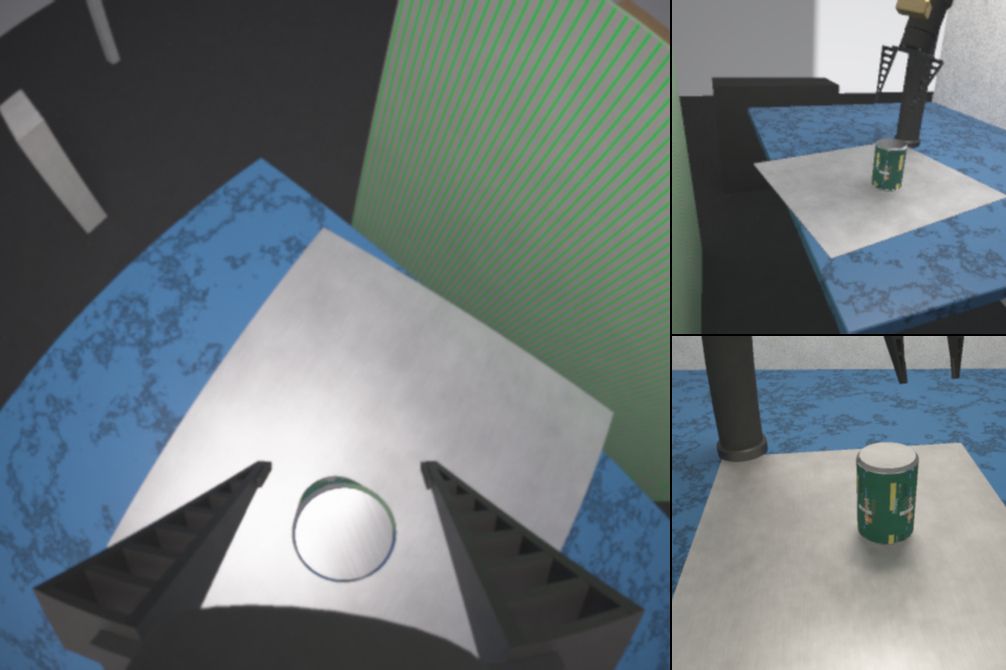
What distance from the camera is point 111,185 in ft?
4.237

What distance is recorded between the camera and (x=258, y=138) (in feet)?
4.563

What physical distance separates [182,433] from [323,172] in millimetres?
1221

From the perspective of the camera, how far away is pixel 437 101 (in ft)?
1.643

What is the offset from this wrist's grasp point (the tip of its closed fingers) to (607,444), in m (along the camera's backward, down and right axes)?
(-0.636, 0.231, 0.699)

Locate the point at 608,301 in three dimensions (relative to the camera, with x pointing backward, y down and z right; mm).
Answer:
(-525, -57, 452)

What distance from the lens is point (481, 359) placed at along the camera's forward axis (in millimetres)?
399

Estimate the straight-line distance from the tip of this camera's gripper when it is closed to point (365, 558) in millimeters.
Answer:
122

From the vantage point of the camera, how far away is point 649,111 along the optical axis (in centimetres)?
27.6

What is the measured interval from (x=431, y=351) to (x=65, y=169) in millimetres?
1237

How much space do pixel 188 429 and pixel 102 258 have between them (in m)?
1.140

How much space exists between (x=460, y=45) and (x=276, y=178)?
312mm

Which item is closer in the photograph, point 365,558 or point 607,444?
point 365,558

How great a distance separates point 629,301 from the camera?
490 mm

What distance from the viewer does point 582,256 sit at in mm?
511

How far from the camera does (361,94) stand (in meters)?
1.518

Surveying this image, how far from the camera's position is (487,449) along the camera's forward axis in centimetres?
36.9

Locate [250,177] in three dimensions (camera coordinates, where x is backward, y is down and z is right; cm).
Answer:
(-45.6, -19.8, -11.0)

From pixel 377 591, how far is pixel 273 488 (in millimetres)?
145

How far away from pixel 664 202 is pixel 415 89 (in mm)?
403

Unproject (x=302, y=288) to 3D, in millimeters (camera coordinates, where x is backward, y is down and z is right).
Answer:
(-411, -50, -35)
